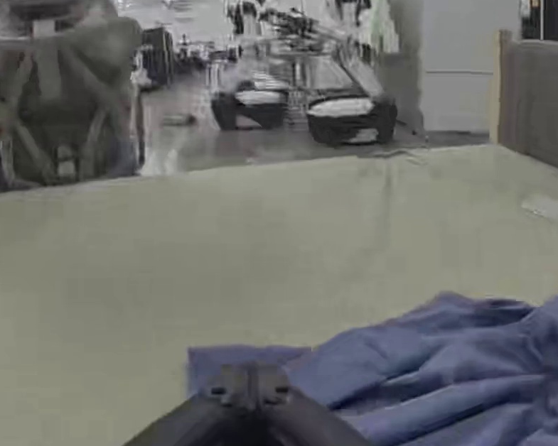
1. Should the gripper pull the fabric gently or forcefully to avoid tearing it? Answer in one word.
Gently
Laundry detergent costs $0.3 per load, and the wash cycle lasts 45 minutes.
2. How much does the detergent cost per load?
The detergent costs $0.3 per load.
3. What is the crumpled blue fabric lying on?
The crumpled blue fabric is lying on a pale, flat surface.
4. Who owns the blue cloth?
The photo can't show who owns the blue cloth.
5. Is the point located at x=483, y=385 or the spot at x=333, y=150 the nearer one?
The point located at x=483, y=385
